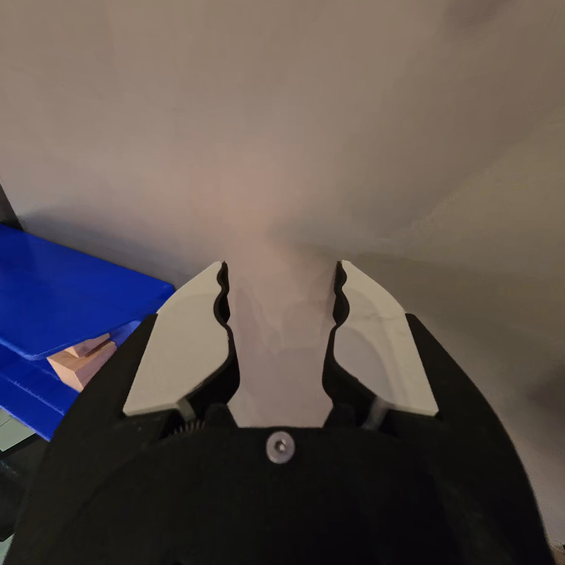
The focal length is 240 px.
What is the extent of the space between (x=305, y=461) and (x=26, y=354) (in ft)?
0.521

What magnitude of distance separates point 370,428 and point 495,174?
11.2 centimetres

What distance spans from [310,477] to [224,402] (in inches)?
1.51

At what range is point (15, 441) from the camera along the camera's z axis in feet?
11.868

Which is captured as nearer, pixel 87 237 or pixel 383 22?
pixel 383 22

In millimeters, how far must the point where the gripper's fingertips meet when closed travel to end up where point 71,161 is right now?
195

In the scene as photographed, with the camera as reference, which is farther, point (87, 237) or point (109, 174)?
point (87, 237)

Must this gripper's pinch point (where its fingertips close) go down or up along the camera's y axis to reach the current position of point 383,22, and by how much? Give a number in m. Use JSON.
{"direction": "up", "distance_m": 0.089}

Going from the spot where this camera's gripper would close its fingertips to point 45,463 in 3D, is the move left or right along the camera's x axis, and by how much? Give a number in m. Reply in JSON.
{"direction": "left", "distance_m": 0.050}

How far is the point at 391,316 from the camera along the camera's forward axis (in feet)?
0.288

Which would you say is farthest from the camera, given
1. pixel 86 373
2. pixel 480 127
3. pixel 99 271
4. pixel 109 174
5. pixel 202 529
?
pixel 86 373

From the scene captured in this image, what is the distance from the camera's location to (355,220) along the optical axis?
129 mm

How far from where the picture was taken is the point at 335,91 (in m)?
0.106

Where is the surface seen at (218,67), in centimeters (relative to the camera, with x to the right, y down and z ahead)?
(-3.2, -10.8, 11.9)

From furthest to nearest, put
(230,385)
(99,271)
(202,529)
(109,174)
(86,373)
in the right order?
(86,373) > (99,271) > (109,174) > (230,385) > (202,529)

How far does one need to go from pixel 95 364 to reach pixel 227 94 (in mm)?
334

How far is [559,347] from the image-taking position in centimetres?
12.0

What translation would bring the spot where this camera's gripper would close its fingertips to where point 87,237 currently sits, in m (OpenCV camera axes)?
(-0.190, -0.034, 0.089)

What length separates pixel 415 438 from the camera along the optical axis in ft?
0.177

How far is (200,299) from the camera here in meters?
0.095

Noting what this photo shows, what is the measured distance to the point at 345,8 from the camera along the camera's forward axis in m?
0.093

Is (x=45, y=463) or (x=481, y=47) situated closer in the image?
(x=45, y=463)

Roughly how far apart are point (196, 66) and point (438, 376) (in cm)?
17.3

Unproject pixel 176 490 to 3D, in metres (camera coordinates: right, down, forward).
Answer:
(-0.019, 0.038, 0.043)

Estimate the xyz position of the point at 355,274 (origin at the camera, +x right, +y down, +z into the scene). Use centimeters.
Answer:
(3.5, -0.4, 11.2)

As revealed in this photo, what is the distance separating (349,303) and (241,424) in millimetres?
275

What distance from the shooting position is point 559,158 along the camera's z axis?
90 millimetres
